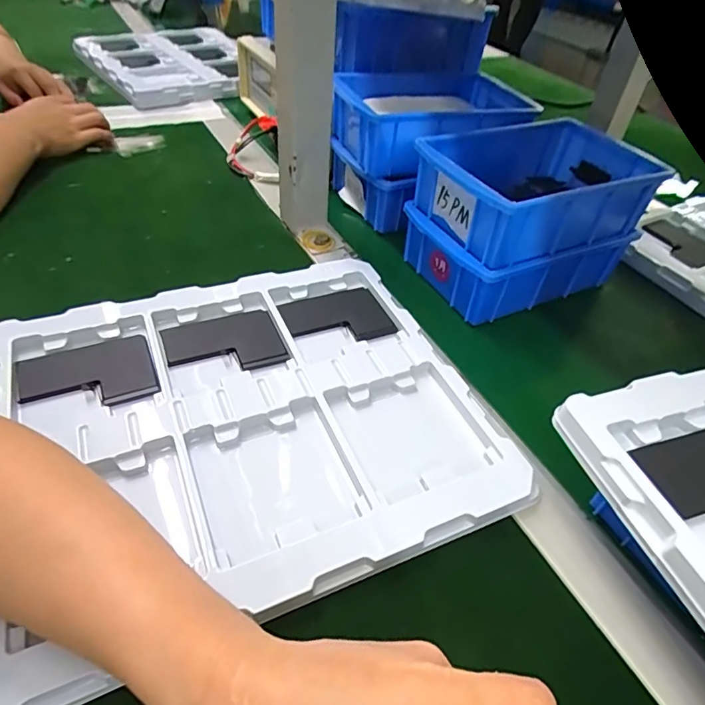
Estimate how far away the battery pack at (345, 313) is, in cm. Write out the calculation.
Edges: (287, 328), (384, 309)
Physical span ≈ 8.7 cm
Span in the image = √((384 - 287)² + (328 - 309)²) = 99 px
Focal length ≈ 500 px
Distance from the camera = focal length · physical span / span in the image = 500 · 8.7 / 99 = 43.9 cm
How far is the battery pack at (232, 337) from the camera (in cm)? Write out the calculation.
Edges: (166, 357), (279, 333)
Physical span ≈ 9.4 cm
Span in the image = √((279 - 166)² + (357 - 333)²) = 116 px
Distance from the camera = focal length · physical span / span in the image = 500 · 9.4 / 116 = 40.5 cm
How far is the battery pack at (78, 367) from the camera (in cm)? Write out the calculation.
Edges: (16, 394), (153, 364)
Physical span ≈ 10.4 cm
Span in the image = √((153 - 16)² + (394 - 364)²) = 140 px
Distance from the camera = focal length · physical span / span in the image = 500 · 10.4 / 140 = 37.1 cm
